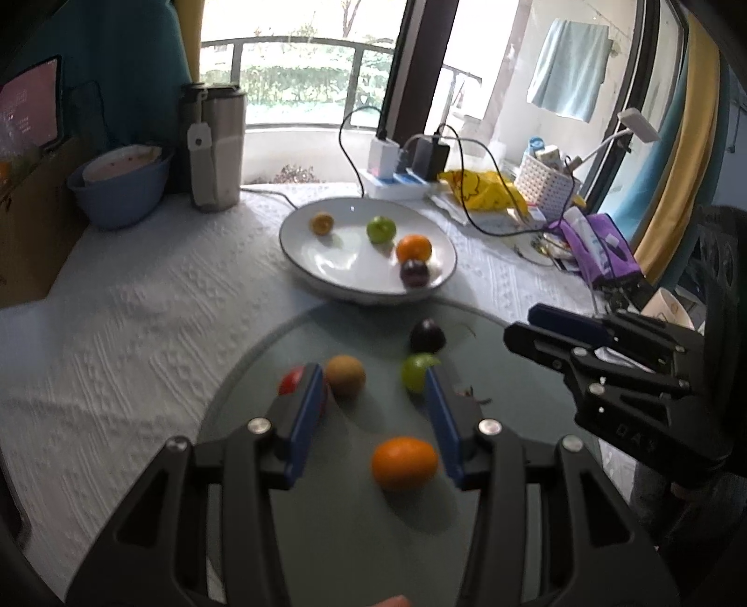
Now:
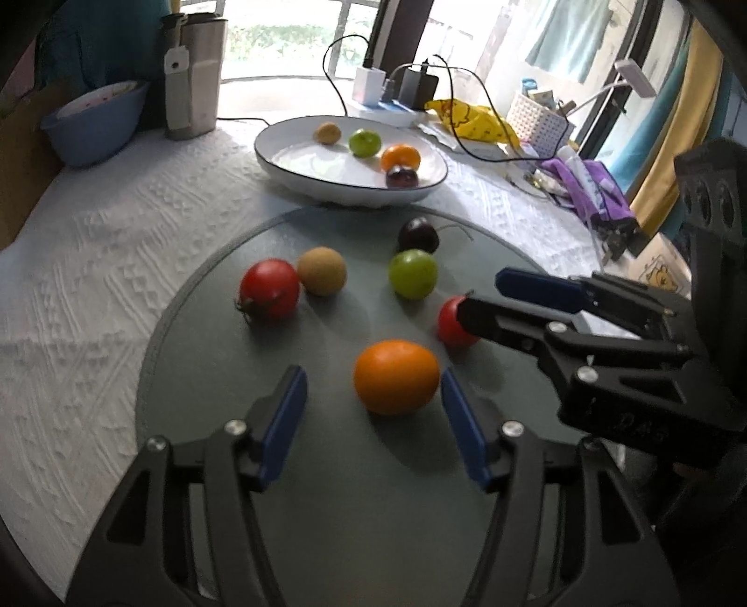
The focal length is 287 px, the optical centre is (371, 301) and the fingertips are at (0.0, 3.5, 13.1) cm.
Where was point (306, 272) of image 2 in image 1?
[332, 379]
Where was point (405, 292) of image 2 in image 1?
[415, 390]
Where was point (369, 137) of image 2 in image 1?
[384, 224]
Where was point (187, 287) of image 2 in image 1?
[230, 381]
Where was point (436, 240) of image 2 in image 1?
[443, 339]
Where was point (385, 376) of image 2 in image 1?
[396, 461]
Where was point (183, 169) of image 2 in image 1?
[213, 252]
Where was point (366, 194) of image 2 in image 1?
[383, 297]
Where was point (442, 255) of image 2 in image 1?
[449, 352]
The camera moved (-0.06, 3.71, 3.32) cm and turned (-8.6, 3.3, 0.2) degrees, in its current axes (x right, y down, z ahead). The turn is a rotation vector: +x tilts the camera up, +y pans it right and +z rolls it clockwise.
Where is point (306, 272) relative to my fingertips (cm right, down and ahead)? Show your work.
Match in image 1: (332, 379)
Lens distortion: small
Without the rotation = (332, 379) rotated by (8.6, -3.3, -0.2) degrees = (317, 335)
Shift in y = 335 − 272 = 63 px
Pixels from centre = 335 − 301 = 34 px
Depth = (focal length × move down − pixels from centre × move ahead) / shift = (287 × 3.71 − 34 × 3.32) / 63 = (1064.77 − 112.88) / 63 = 951.89 / 63 = 15.1 cm
Right of the camera = (x − centre x) × depth / focal length = (306 − 371) × 15.1 / 287 = -3.4 cm
Down from the camera = (y − centre y) × depth / focal length = (272 − 301) × 15.1 / 287 = -1.5 cm
From the fingertips = (right, down, depth) − fingertips = (-3.4, -1.5, 15.1) − (0.0, 3.5, 13.1) = (-3.4, -5.0, 2.0) cm
Would the fingertips close on that exact spot? no
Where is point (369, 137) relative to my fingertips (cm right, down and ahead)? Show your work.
Match in image 1: (384, 224)
Lens distortion: too large to triangulate
Depth ≈ 24.5 cm
Right of the camera ≈ -0.2 cm
Down from the camera ≈ -15.9 cm
From the fingertips = (right, down, depth) − fingertips = (-0.2, -15.9, 24.5) − (0.0, 3.5, 13.1) = (-0.2, -19.4, 11.4) cm
Would the fingertips close on that exact spot? no
